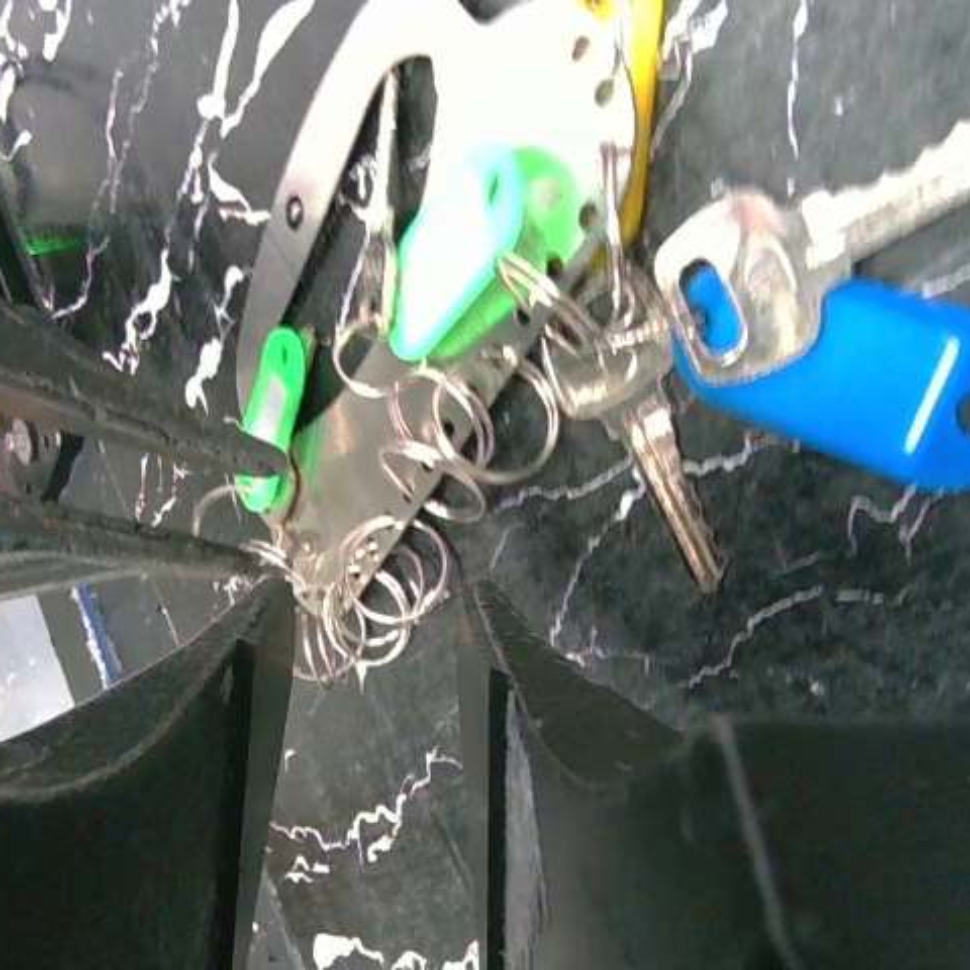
[request] Moving from the green-tagged key located at x=506, y=211 to the plain silver key located at x=787, y=251, does the horizontal pixel coordinate increase?
[reply] yes
[request] Reading the objects left to right like words in a sentence, does the green-tagged key located at x=506, y=211 come before or after the plain silver key located at x=787, y=251?
[reply] before
